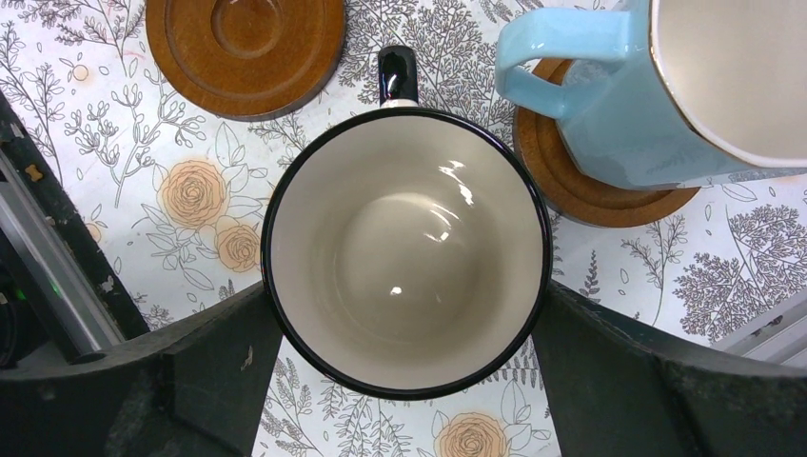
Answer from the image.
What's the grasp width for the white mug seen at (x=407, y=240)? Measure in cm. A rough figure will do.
About 9 cm.
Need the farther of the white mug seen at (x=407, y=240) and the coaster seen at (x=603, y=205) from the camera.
The coaster is further.
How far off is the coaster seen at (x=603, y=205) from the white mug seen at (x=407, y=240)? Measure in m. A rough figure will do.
0.13 m
